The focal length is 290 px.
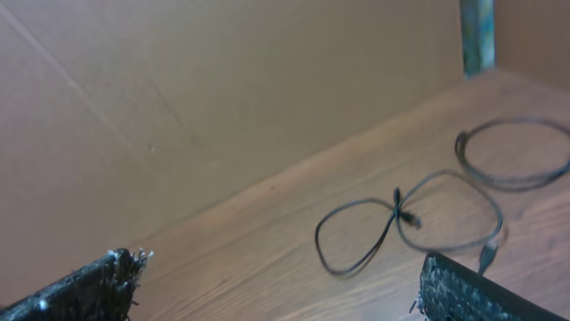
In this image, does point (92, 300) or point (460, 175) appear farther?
point (460, 175)

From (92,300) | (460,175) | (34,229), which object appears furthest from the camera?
(34,229)

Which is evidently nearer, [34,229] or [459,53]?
[459,53]

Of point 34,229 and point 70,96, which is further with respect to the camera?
point 34,229

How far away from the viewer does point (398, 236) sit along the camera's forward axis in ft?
1.620

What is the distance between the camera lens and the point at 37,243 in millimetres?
784

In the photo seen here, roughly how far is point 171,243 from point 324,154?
46.2 cm

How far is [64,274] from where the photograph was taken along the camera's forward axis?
2.812 feet

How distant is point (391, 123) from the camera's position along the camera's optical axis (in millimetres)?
724

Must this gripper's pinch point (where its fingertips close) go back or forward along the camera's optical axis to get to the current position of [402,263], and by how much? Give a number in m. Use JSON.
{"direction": "forward", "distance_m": 0.363}

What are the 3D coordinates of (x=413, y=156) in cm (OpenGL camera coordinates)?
(27.9, 0.6, -61.2)

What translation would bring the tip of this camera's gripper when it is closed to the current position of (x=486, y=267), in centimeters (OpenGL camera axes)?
(28.7, -11.8, -30.6)

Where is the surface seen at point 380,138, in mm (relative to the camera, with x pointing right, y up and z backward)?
(238, 50, -698)

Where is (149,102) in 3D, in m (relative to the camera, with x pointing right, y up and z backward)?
(-0.292, 0.123, -0.632)

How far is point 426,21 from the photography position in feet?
2.066

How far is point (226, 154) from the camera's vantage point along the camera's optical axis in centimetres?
73.0

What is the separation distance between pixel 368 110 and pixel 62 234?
0.880 meters

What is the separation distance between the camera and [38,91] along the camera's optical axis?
58.3 cm

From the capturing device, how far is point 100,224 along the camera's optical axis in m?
0.782

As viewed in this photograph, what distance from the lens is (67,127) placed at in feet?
2.072

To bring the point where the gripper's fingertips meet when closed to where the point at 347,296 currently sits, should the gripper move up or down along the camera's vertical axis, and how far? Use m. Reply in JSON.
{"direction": "down", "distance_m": 0.183}

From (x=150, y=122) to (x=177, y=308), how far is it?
403 mm

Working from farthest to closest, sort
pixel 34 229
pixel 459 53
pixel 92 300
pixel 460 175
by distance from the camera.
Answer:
1. pixel 34 229
2. pixel 459 53
3. pixel 460 175
4. pixel 92 300

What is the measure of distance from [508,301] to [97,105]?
2.384ft

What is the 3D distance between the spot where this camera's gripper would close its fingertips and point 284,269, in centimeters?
48.3

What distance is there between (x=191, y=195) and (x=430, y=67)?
2.254ft

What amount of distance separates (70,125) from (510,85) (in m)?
0.982
